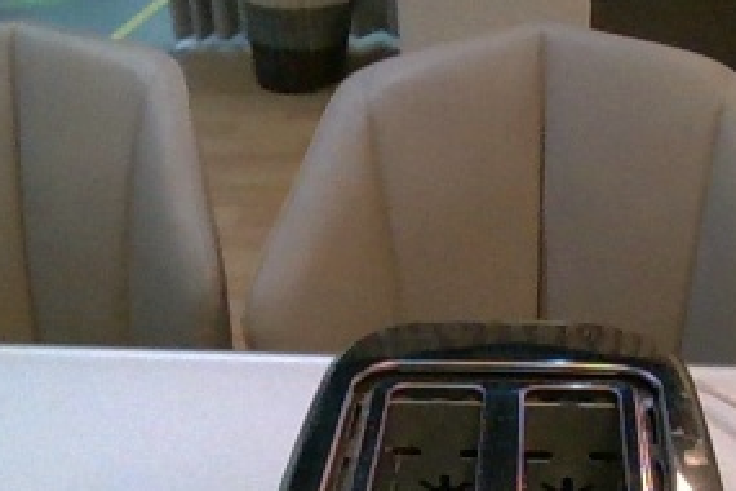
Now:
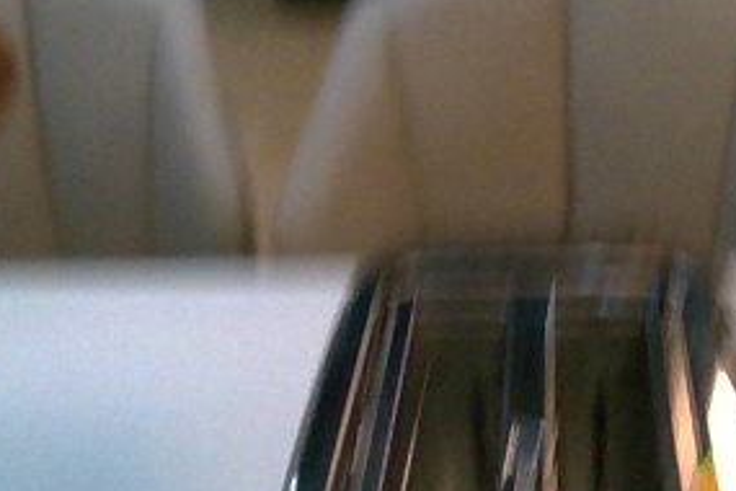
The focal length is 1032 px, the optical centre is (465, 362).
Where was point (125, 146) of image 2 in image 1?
[102, 215]
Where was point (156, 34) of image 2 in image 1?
[140, 109]
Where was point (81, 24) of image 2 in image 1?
[66, 95]
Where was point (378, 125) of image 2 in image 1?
[355, 207]
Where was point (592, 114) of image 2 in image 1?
[565, 206]
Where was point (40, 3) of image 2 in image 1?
[26, 73]
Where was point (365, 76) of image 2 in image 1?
[344, 159]
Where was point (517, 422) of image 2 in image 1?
out of view
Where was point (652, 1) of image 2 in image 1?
[625, 100]
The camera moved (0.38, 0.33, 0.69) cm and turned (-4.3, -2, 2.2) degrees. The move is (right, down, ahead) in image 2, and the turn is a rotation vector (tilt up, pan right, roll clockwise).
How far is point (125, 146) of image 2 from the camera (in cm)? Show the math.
Same point in image 1: (102, 215)
Lens distortion: small
Without the rotation = (102, 215) rotated by (4.3, 2, -2.2) degrees = (131, 151)
Parallax in x = 131 - 125 = 6 px, too small to triangulate
Depth by eye ≈ 97.3 cm
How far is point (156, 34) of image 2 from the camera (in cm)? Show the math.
Same point in image 1: (140, 109)
Lens distortion: small
Without the rotation = (140, 109) rotated by (4.3, 2, -2.2) degrees = (162, 41)
Parallax in y = 41 - 34 = 7 px, too small to triangulate
Depth by eye ≈ 90.5 cm
